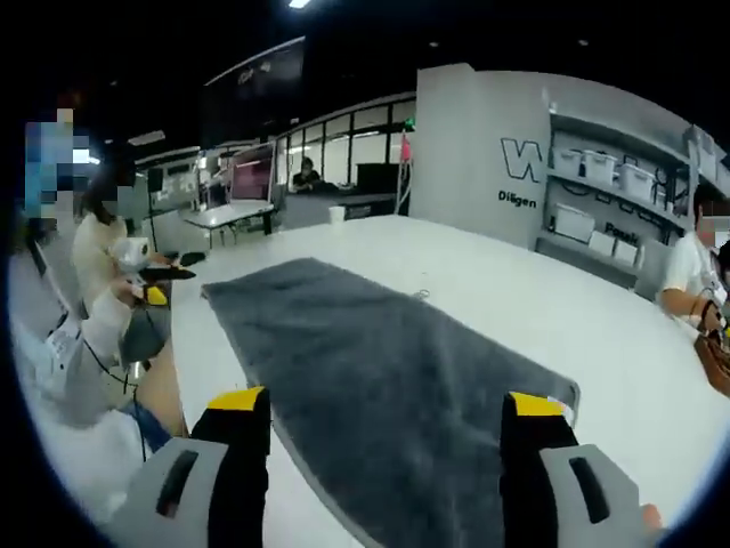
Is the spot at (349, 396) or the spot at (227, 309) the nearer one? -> The spot at (349, 396).
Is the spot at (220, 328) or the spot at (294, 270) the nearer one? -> The spot at (220, 328).
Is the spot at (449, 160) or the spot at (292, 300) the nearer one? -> The spot at (292, 300).
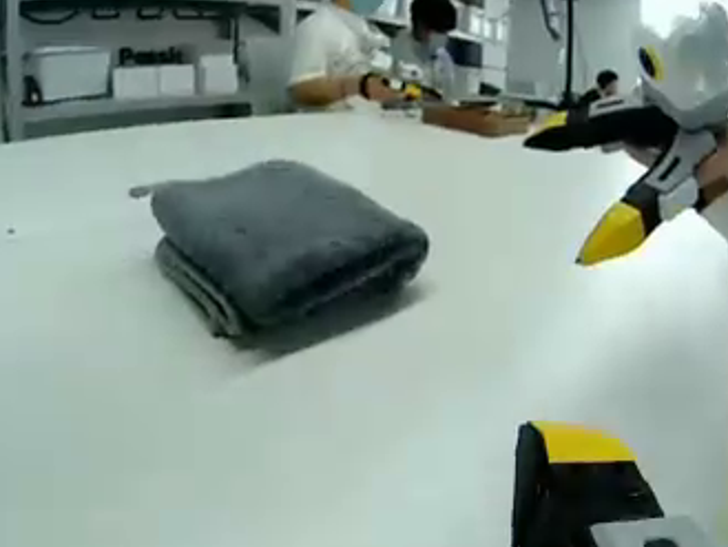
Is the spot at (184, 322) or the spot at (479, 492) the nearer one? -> The spot at (479, 492).
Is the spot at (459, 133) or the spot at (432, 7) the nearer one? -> The spot at (459, 133).
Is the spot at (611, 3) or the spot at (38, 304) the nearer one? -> The spot at (38, 304).
